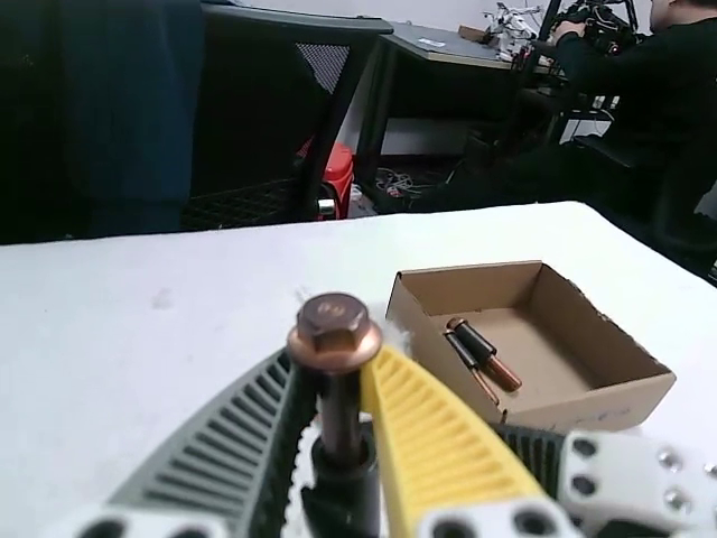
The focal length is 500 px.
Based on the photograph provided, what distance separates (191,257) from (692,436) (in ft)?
1.399

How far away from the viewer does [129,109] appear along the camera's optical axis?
0.465 metres

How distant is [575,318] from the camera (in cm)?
42.6

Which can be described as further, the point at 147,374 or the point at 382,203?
the point at 382,203

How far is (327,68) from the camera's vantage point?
65.8 cm

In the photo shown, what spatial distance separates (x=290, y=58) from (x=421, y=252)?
28.7 cm

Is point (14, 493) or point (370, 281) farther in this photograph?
point (370, 281)

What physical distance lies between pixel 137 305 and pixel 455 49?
1888 millimetres

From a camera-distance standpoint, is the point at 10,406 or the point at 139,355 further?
the point at 139,355

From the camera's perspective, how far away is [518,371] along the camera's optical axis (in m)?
0.393

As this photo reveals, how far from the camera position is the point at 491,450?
83 millimetres

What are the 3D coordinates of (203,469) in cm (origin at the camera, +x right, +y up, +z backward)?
(-2.6, -3.3, -8.3)

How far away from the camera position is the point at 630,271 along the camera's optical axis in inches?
23.15

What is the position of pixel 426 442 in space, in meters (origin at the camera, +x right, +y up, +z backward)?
(0.011, -0.029, -0.086)

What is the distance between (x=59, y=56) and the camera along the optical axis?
1.460ft

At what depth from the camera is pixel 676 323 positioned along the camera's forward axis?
507 mm

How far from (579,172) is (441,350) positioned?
1330mm
